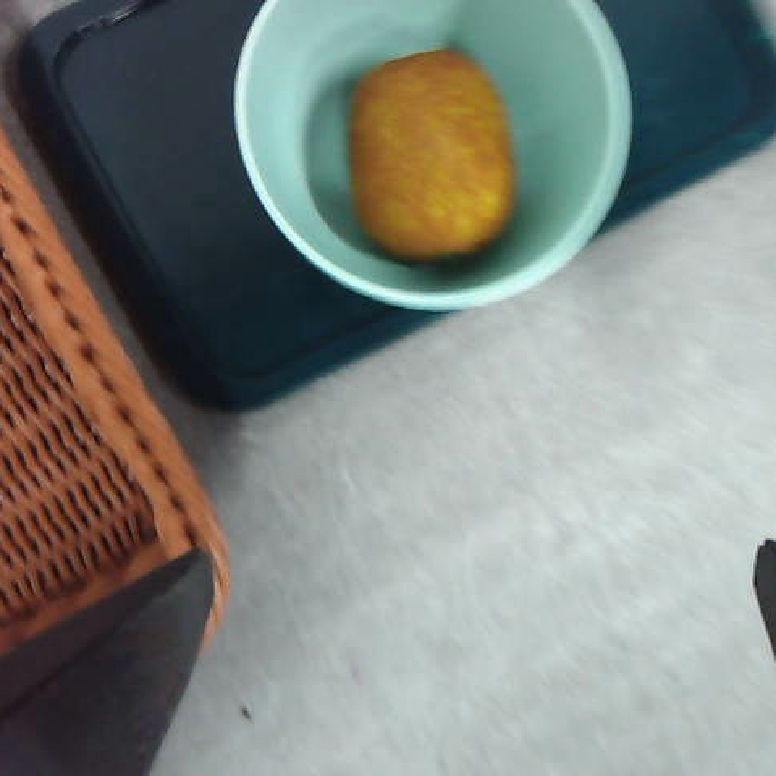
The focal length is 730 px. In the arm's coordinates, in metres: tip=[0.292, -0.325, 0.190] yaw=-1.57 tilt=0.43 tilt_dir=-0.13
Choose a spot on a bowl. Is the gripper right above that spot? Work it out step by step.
Bowl: pixel (552, 57)
Where the gripper would land: (466, 493)
Gap right in the picture ≈ 0.029 m
Gap up in the picture ≈ 0.157 m
Picture right, in the arm's axes = (cos(yaw), sin(yaw)) = (cos(-1.57), sin(-1.57)) = (0.001, -1.000)
Picture up, in the arm's axes = (-sin(yaw), cos(yaw)) = (1.000, 0.001)
Move = gap right × picture right + gap up × picture up = 0.029 × (0.001, -1.000) + 0.157 × (1.000, 0.001) = (0.157, -0.029) m
Goal = tip + move = (0.292, -0.325) + (0.157, -0.029) = (0.449, -0.354) m
Distance to move = √(0.157² + (-0.029)²) = 0.160 m
Lined up (within 0.02 m)? 0.160 ≥ 0.02, so no
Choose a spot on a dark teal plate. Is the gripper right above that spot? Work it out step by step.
Dark teal plate: pixel (128, 81)
Where the gripper would land: (466, 493)
Gap right in the picture ≈ -0.128 m
Gap up in the picture ≈ 0.156 m
Picture right, in the arm's axes = (cos(yaw), sin(yaw)) = (cos(-1.57), sin(-1.57)) = (0.001, -1.000)
Picture up, in the arm's axes = (-sin(yaw), cos(yaw)) = (1.000, 0.001)
Move = gap right × picture right + gap up × picture up = -0.128 × (0.001, -1.000) + 0.156 × (1.000, 0.001) = (0.156, 0.128) m
Goal = tip + move = (0.292, -0.325) + (0.156, 0.128) = (0.448, -0.197) m
Distance to move = √(0.156² + 0.128²) = 0.202 m
Lined up (within 0.02 m)? 0.202 ≥ 0.02, so no
